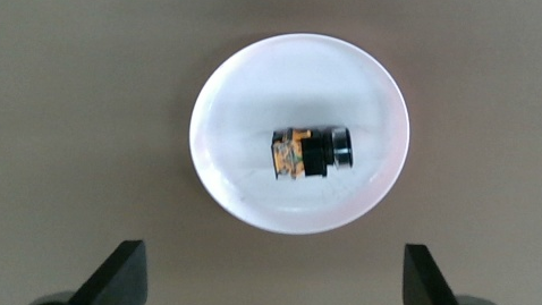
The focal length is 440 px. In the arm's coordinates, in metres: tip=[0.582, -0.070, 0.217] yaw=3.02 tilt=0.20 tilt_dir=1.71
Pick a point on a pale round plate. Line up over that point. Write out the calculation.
Pale round plate: at (288, 81)
Going straight down, the gripper lands at: (277, 86)
Gap right in the picture ≈ 0.009 m
Gap up in the picture ≈ 0.004 m
Picture right, in the arm's axes = (cos(yaw), sin(yaw)) = (cos(3.02), sin(3.02)) = (-0.993, 0.121)
Picture up, in the arm's axes = (-sin(yaw), cos(yaw)) = (-0.121, -0.993)
Move = gap right × picture right + gap up × picture up = 0.009 × (-0.993, 0.121) + 0.004 × (-0.121, -0.993) = (-0.009, -0.003) m
Goal = tip + move = (0.582, -0.070) + (-0.009, -0.003) = (0.573, -0.073) m
Distance to move = √((-0.009)² + (-0.003)²) = 0.009 m
Lined up before the move (within 0.02 m)? 0.009 < 0.02, so yes
